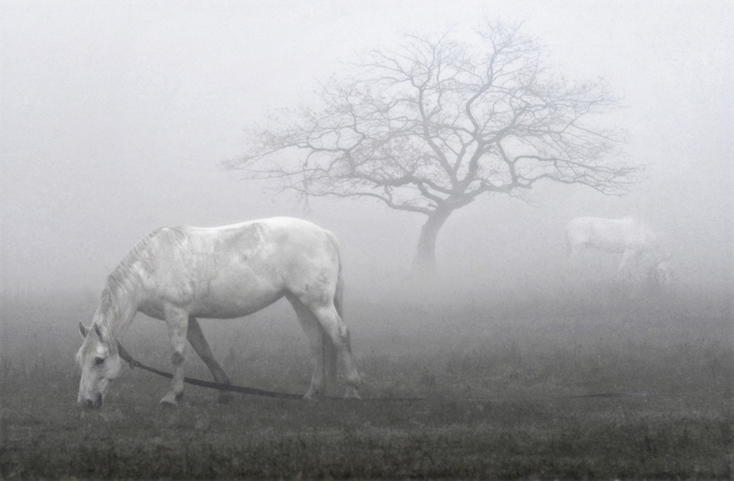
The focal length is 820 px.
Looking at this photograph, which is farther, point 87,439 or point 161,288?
point 161,288

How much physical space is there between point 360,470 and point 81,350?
3.58m

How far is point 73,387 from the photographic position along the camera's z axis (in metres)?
9.20

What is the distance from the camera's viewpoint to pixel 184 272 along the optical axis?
27.9 ft

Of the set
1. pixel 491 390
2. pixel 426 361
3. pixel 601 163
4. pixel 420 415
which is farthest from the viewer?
pixel 601 163

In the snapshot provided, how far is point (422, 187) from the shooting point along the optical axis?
25.1 metres

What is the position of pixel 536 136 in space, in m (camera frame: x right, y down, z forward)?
(5.15, -3.17, 25.02)

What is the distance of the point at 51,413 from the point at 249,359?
3839mm

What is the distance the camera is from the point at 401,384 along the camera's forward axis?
9633 mm

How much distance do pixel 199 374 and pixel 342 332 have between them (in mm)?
2269

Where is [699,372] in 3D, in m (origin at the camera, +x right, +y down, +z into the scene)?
(3.94, 1.57, 9.75)

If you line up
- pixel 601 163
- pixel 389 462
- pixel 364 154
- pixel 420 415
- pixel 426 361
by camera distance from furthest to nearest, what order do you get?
pixel 601 163 → pixel 364 154 → pixel 426 361 → pixel 420 415 → pixel 389 462

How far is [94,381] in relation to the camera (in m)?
7.76

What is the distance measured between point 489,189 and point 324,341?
16.5 m

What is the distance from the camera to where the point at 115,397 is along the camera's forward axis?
878 centimetres

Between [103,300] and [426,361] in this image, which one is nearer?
[103,300]

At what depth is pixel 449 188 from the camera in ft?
91.2

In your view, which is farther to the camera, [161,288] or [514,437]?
[161,288]

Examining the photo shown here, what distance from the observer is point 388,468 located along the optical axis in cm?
545

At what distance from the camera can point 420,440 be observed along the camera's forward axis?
6.34m

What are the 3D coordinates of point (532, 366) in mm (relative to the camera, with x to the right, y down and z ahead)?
(2084, 1589, 10344)

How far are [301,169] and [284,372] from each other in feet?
49.0

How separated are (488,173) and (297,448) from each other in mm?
20135
